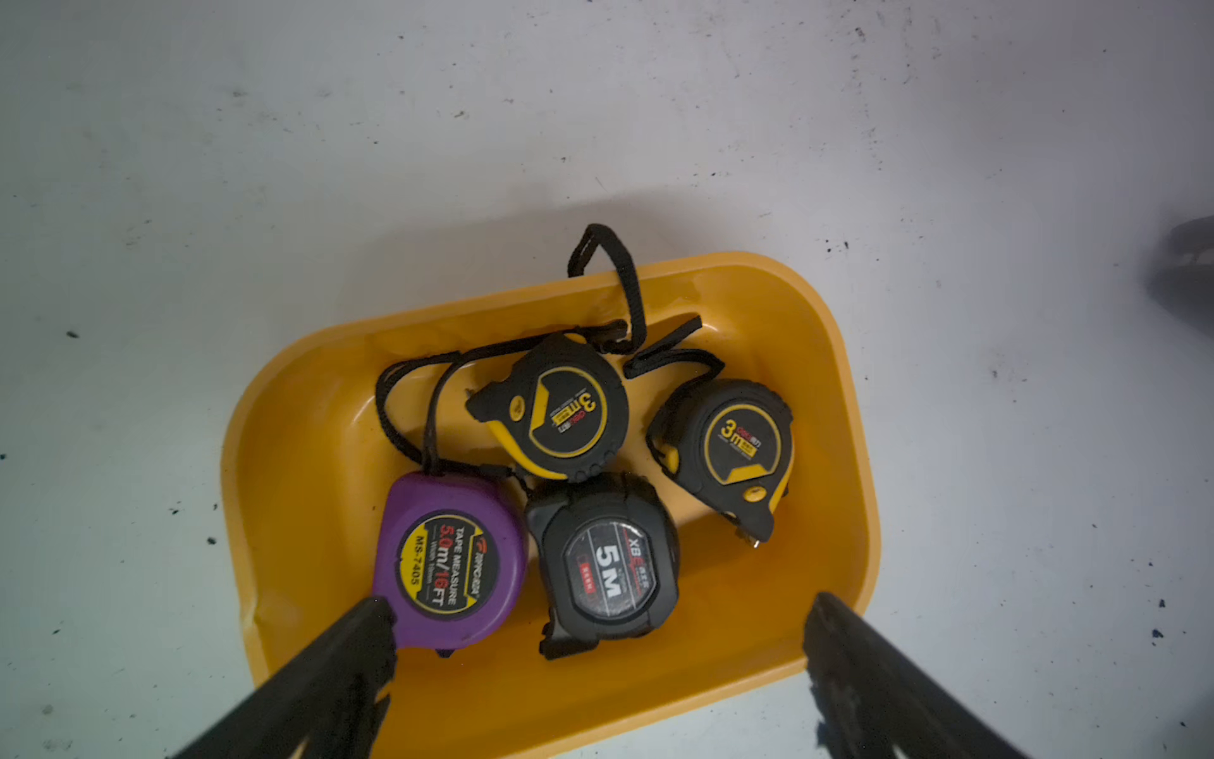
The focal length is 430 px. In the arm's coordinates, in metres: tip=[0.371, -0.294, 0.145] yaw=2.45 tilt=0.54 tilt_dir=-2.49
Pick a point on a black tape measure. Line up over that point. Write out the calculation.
Black tape measure: pixel (600, 525)
Spot straight below the gripper: (571, 509)
Gap right in the image ≈ 0.013 m
Gap up in the image ≈ -0.006 m
Image right, in the arm's axes = (cos(yaw), sin(yaw)) = (cos(2.45), sin(2.45)) = (-0.770, 0.638)
Image up, in the arm's axes = (-sin(yaw), cos(yaw)) = (-0.638, -0.770)
Move = gap right × image right + gap up × image up = 0.013 × (-0.770, 0.638) + (-0.006) × (-0.638, -0.770) = (-0.006, 0.013) m
Target = tip + move = (0.371, -0.294) + (-0.006, 0.013) = (0.365, -0.281) m
Distance to move = √((-0.006)² + 0.013²) = 0.014 m
Already lined up (within 0.02 m)? 0.014 < 0.02, so yes
